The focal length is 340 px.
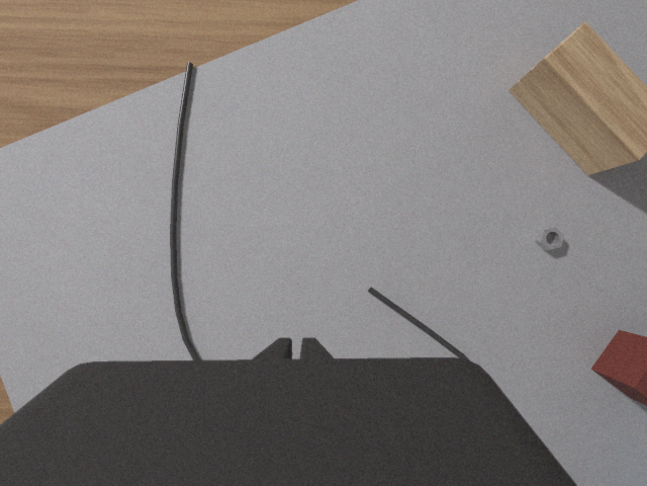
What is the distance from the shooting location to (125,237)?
0.728 ft

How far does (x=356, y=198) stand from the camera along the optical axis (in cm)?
22.2

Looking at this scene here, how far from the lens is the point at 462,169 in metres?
0.222

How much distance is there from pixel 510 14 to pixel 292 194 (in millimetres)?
185

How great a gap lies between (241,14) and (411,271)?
20.2 centimetres

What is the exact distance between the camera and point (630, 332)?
219mm

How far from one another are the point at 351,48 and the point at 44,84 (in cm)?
20.2

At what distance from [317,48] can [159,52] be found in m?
0.104

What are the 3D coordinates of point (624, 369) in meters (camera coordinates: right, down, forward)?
(0.174, 0.073, 0.199)

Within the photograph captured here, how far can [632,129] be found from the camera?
0.604 ft

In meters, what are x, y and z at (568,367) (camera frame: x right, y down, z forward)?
(0.155, 0.079, 0.218)

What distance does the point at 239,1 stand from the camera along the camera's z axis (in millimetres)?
227

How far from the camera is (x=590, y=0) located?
0.225 m

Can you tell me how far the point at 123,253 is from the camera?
0.222 meters
